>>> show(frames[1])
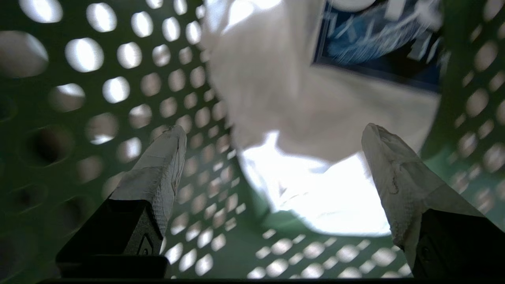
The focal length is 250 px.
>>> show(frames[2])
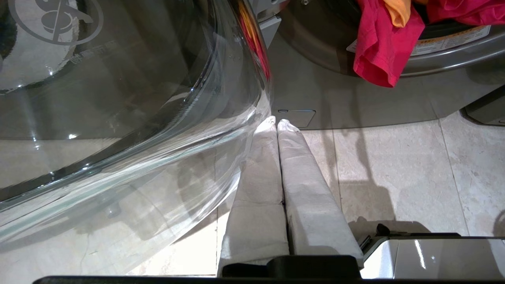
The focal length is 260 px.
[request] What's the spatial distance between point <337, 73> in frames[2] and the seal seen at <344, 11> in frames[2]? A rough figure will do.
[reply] 114 millimetres
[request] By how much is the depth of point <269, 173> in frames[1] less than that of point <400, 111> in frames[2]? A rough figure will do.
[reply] 367 millimetres
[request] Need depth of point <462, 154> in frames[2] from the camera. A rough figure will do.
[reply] 740 millimetres
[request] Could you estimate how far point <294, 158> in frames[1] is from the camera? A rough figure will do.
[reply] 274 millimetres
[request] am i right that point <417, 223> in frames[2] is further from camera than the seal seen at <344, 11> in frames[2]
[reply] yes
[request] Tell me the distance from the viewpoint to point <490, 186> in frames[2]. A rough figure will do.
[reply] 713 millimetres
